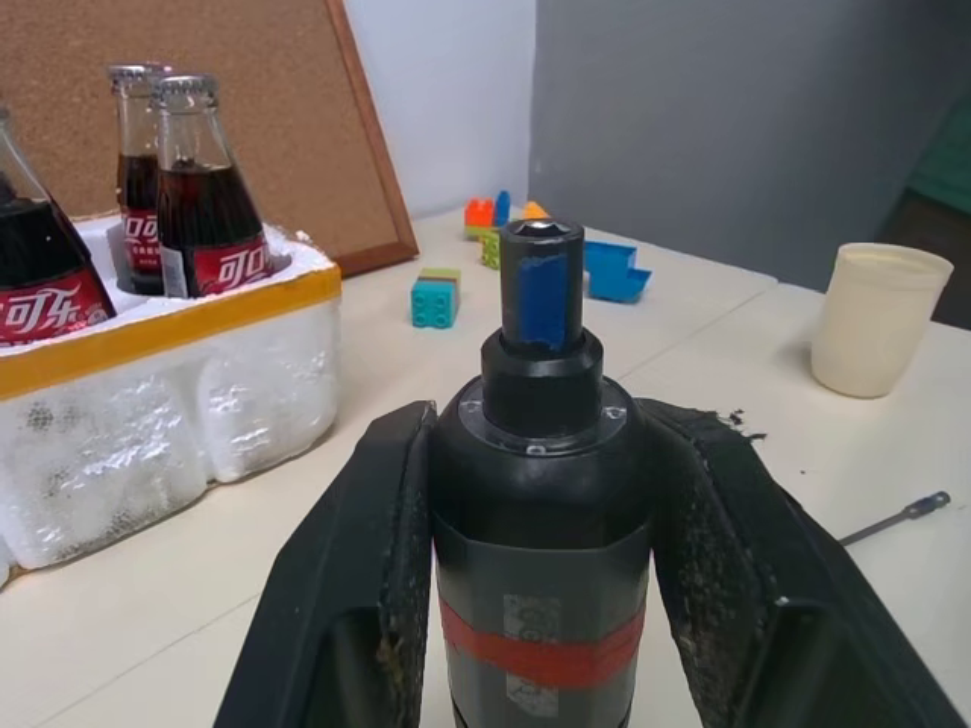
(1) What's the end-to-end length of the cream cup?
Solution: The longest side of the cream cup is approximately 9.9 centimeters.
